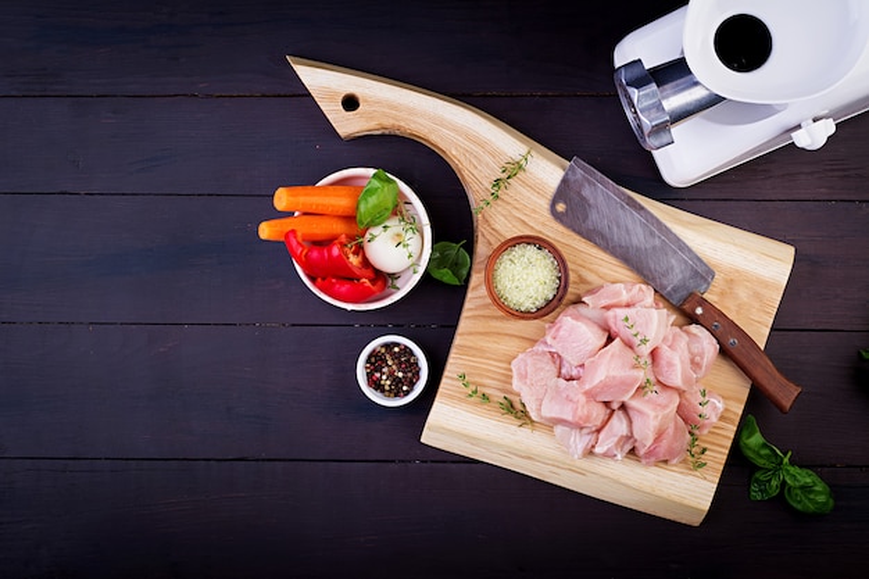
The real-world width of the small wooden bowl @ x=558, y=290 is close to 3 inches.
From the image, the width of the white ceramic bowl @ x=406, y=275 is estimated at 5 inches.
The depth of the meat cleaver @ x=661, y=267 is 39 inches.
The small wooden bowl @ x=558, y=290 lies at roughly 38 inches from the camera.
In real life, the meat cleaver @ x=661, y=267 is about 12 inches long.
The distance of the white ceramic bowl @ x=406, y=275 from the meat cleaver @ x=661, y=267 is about 9 inches.
